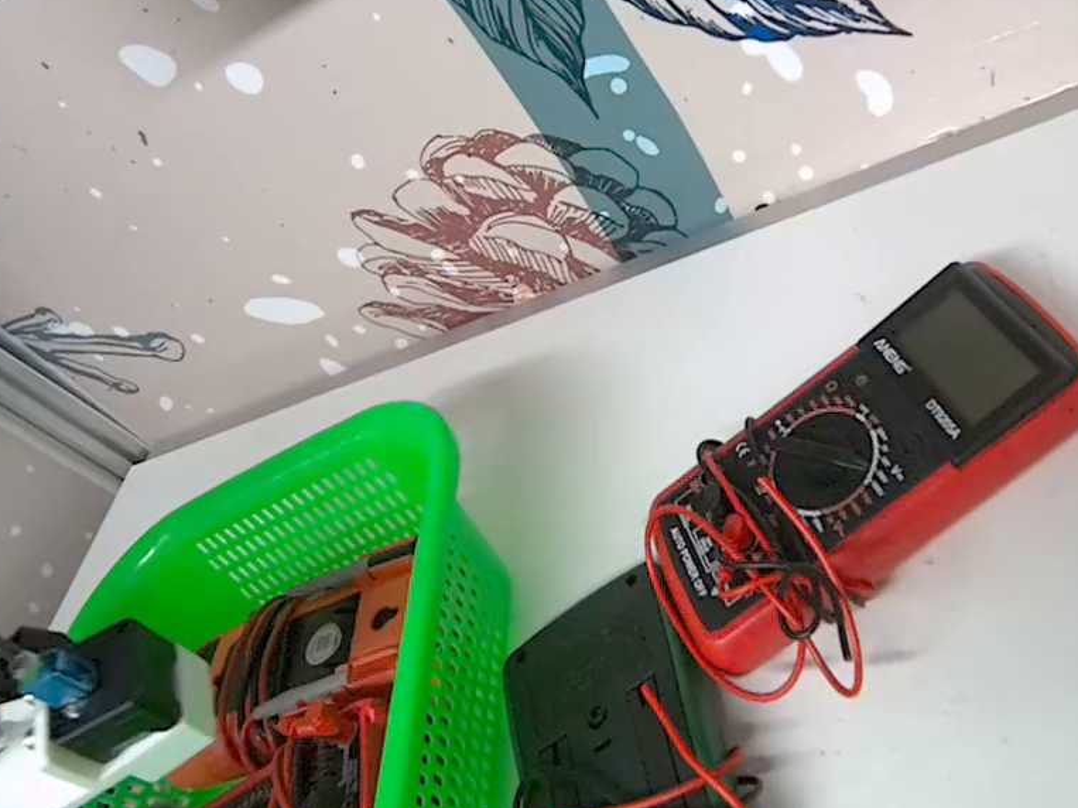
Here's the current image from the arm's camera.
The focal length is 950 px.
Viewed in portrait after an anticlockwise quarter-turn, does the red multimeter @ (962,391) lie toward the bottom or top?
=> top
Which way, right or left, is the wrong direction to pan the camera to centre the red multimeter?
=> left
